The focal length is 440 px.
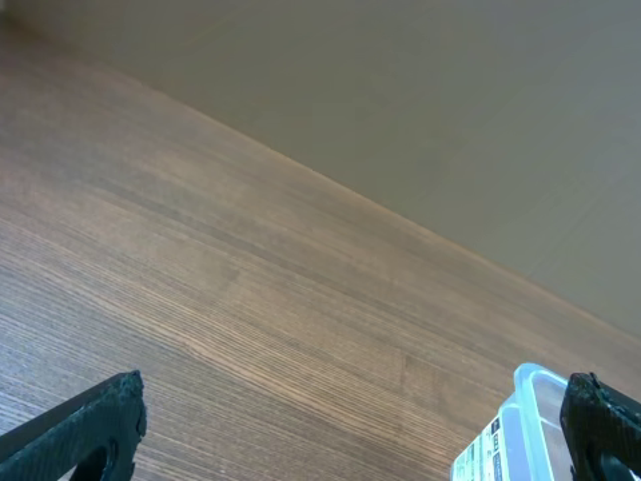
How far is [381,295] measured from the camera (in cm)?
44.0

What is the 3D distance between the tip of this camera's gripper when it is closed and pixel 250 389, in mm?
211

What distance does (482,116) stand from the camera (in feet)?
1.750

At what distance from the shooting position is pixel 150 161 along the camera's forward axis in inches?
18.27

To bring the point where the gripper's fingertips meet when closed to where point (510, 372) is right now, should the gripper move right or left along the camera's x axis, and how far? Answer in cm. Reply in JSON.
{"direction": "right", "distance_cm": 18.6}

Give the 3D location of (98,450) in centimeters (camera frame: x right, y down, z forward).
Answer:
(-4.1, 3.9, 8.4)

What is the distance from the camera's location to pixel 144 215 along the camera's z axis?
390 millimetres

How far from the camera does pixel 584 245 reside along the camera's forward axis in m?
0.585

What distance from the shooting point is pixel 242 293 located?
1.184 feet

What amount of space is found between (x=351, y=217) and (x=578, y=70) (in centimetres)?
32.1

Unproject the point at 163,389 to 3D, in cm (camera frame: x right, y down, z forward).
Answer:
(-9.3, 8.9, 26.5)

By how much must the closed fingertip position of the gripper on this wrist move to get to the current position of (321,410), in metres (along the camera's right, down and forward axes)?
(-0.006, 0.083, 0.203)

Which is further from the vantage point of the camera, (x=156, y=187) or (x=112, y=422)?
(x=156, y=187)

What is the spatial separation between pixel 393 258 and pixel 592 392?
43.3 cm

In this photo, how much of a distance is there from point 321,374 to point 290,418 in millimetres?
48

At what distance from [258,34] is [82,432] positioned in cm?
55.4

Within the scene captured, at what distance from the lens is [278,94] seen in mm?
580

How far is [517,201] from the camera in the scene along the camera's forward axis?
0.576 metres

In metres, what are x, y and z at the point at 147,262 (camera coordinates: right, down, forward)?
(-0.132, 0.017, 0.345)

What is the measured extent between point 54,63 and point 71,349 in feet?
1.436

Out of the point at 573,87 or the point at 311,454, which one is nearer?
the point at 311,454

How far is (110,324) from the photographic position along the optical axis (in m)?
0.287

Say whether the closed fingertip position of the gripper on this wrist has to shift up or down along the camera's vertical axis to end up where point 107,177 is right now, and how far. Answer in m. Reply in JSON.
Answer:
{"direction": "up", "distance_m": 0.092}

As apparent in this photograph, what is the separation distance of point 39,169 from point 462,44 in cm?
45.4

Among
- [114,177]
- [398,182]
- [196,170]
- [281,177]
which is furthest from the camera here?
[398,182]

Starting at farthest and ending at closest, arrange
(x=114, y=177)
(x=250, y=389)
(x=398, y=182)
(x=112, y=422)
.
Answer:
1. (x=398, y=182)
2. (x=114, y=177)
3. (x=250, y=389)
4. (x=112, y=422)

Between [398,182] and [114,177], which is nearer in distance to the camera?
[114,177]
